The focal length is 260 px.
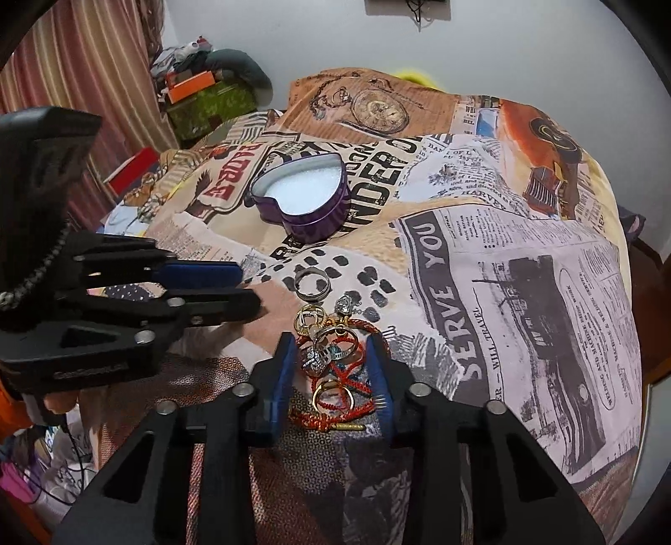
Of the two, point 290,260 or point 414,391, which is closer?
point 414,391

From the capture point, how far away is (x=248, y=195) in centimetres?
29.8

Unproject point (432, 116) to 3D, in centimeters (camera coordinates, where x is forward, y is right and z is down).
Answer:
(48.4, 24.7, -37.5)

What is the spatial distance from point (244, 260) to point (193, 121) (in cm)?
159.3

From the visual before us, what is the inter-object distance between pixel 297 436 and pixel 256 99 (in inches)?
76.51

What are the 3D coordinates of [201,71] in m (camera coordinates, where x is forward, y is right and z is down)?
(1.005, -0.718, -1.181)

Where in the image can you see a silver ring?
(312, 283)

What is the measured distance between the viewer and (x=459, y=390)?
10.8 centimetres

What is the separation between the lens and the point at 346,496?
0.075 meters

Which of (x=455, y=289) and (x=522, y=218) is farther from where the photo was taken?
(x=522, y=218)

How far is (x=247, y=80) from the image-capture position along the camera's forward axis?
1228 mm

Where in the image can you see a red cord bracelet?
(365, 325)

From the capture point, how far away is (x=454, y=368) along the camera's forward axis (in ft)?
0.380

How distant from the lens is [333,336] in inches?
5.34

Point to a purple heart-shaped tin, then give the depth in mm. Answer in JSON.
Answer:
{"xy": [315, 226], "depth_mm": 222}

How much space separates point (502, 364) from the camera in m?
0.115

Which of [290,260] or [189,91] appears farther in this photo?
[189,91]

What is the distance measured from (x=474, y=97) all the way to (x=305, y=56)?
108.9cm

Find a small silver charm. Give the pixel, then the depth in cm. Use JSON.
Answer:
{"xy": [345, 303], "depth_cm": 15.1}

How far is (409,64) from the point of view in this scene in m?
0.917

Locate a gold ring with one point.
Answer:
(310,320)

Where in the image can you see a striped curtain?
(84,63)
